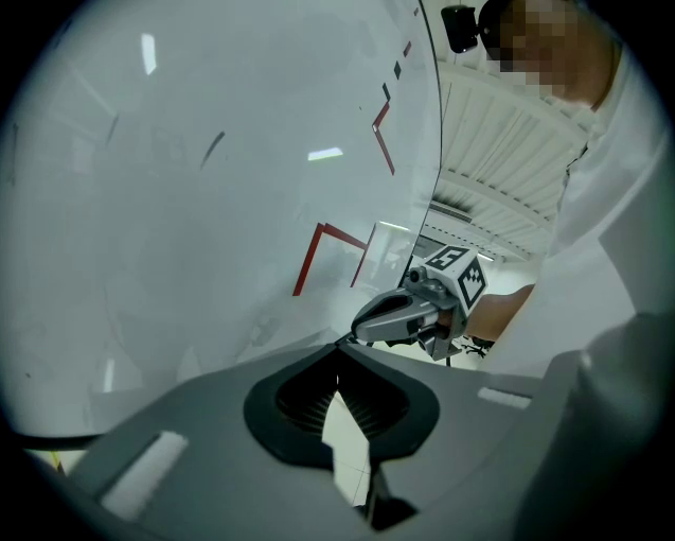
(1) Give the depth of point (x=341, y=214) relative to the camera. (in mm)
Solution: 179
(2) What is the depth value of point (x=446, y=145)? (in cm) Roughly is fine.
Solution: 162
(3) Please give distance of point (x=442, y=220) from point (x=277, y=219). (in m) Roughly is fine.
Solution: 4.60
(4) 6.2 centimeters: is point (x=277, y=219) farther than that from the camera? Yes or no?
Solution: yes
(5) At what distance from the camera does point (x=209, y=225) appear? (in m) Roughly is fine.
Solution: 0.08
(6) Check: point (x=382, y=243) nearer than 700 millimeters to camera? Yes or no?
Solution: yes
